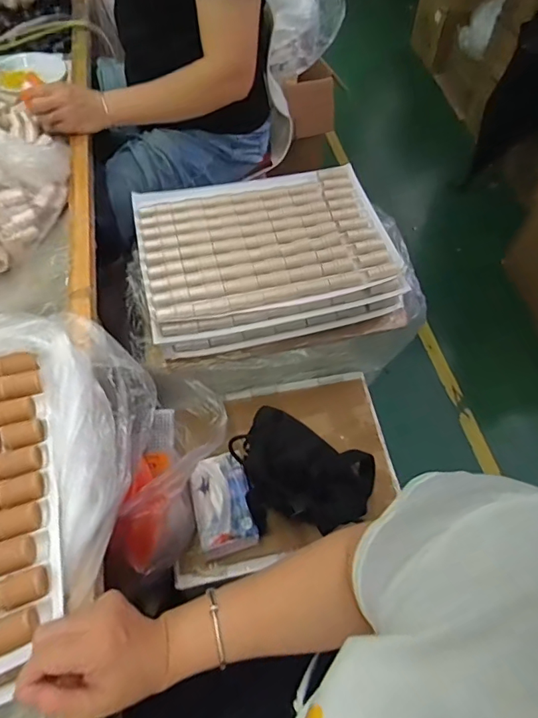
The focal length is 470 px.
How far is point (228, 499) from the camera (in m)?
0.739
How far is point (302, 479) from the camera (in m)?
0.725
